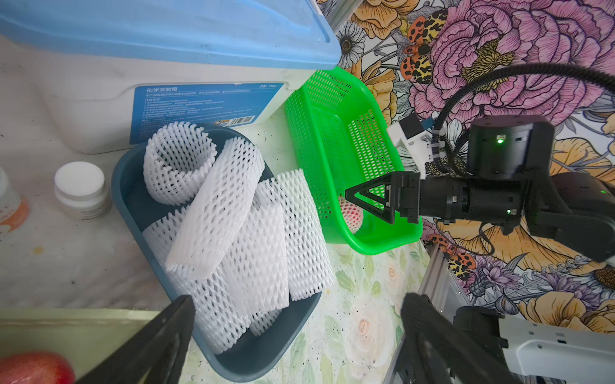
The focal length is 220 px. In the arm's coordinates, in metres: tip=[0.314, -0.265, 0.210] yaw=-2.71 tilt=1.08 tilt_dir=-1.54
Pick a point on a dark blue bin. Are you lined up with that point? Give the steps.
Dark blue bin: at (253, 356)
Going straight down, the gripper lands at: (203, 307)
Error right in the image ~ 0.059 m
Error up in the image ~ -0.042 m
Image right, in the arm's axes = (cos(yaw), sin(yaw)) = (cos(-2.71), sin(-2.71)) = (-0.908, -0.418)
Image up, in the arm's axes = (-sin(yaw), cos(yaw)) = (0.418, -0.908)
Move = error right * image right + error up * image up = 0.059 * (-0.908, -0.418) + (-0.042) * (0.418, -0.908) = (-0.071, 0.013) m
New position = tip + move = (0.314, -0.265) + (-0.071, 0.013) = (0.243, -0.252) m
Distance to move = sqrt((-0.071)**2 + 0.013**2) = 0.072 m
Lined up (within 0.02 m)? 0.072 >= 0.02, so no
